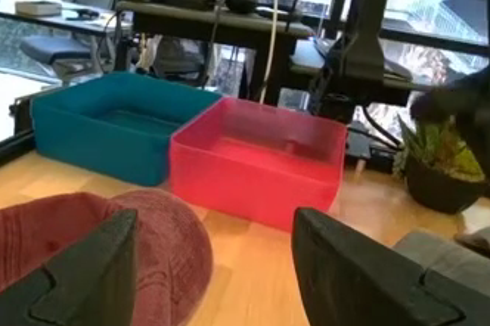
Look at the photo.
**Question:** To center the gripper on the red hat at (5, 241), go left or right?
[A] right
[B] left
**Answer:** [B]

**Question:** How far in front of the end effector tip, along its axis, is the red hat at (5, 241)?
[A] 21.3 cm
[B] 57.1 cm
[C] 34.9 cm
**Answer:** [A]

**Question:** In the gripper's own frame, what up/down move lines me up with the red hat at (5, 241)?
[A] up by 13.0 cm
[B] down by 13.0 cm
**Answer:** [B]

